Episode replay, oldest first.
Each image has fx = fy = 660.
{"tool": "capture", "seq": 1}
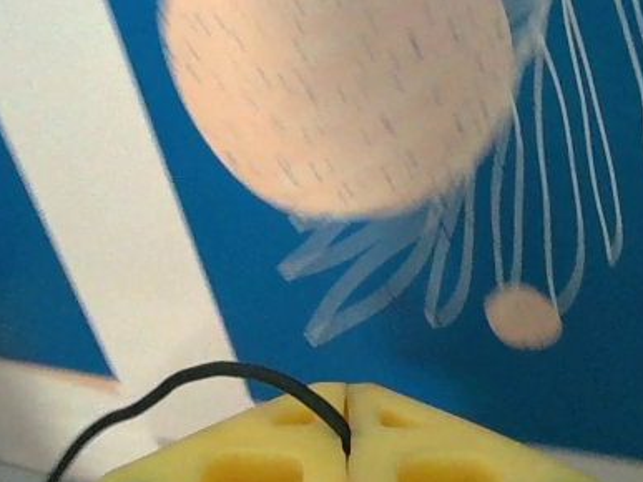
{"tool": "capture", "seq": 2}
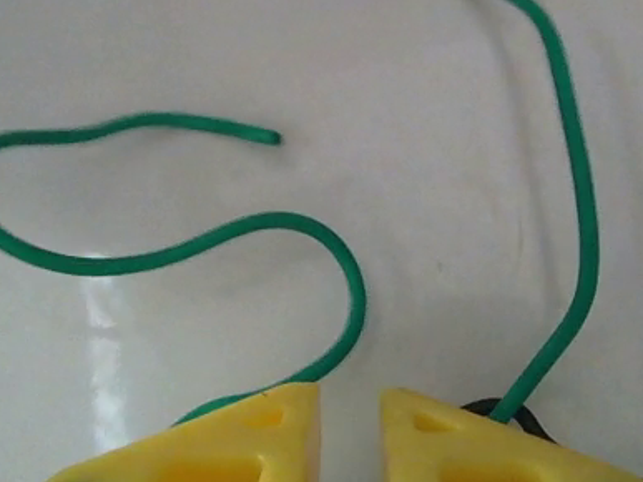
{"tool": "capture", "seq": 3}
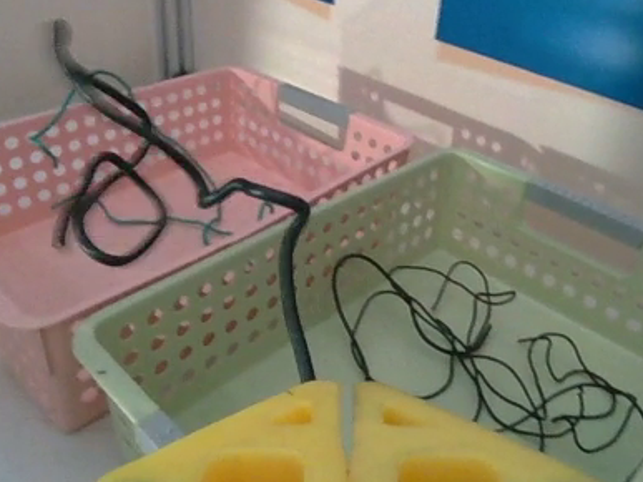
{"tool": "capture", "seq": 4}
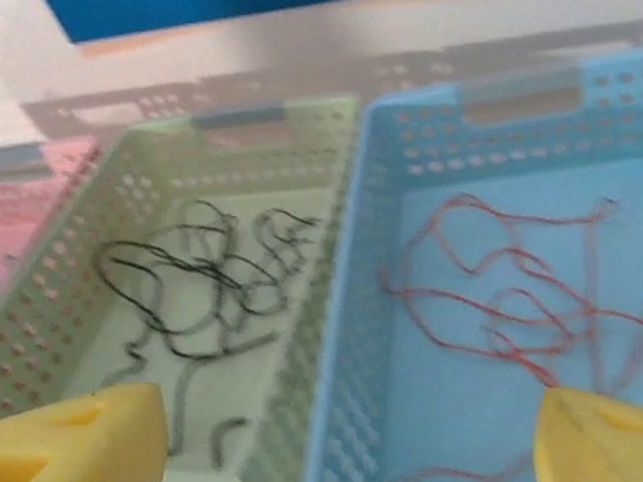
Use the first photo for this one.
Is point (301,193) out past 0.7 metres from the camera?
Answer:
No
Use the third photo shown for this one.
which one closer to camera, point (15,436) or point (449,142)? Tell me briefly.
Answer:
Point (15,436), it seems.
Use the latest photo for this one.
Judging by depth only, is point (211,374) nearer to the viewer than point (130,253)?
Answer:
Yes
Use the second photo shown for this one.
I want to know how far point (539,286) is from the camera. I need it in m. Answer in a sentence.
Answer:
Point (539,286) sits about 0.118 metres away.
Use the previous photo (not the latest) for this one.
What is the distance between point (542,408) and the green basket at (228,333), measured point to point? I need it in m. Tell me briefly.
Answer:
About 0.177 metres.
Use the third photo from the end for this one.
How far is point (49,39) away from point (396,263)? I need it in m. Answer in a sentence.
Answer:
It comes to 0.095 metres.
